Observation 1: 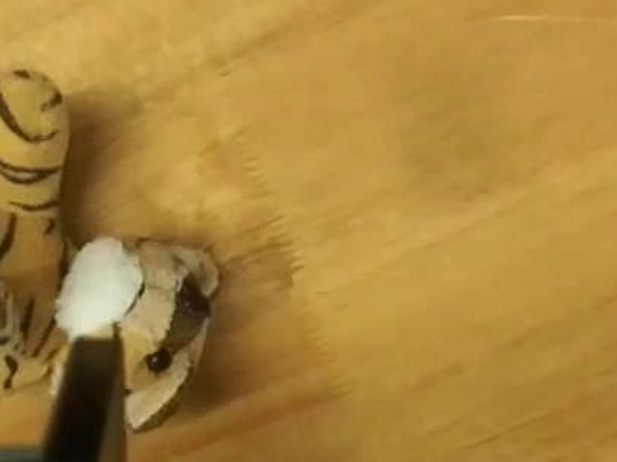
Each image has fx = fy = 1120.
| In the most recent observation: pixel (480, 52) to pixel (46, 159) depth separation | 55 mm |
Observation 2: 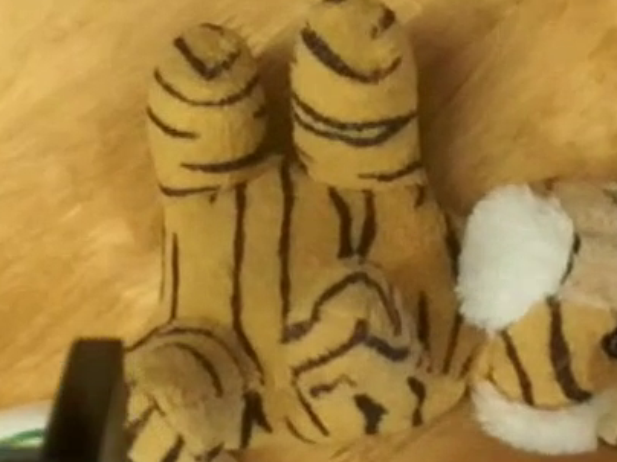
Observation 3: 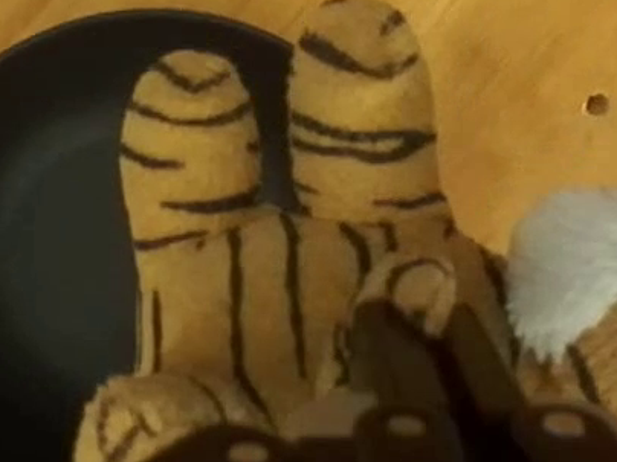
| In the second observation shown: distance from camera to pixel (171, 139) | 260 mm |
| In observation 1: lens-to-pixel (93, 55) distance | 374 mm |
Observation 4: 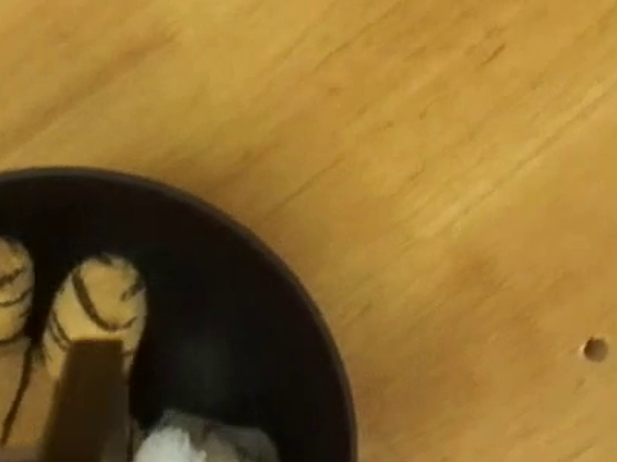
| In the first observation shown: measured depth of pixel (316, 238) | 391 mm |
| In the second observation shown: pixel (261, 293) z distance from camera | 250 mm |
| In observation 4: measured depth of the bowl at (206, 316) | 352 mm |
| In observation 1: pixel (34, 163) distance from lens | 333 mm |
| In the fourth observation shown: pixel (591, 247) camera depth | 405 mm |
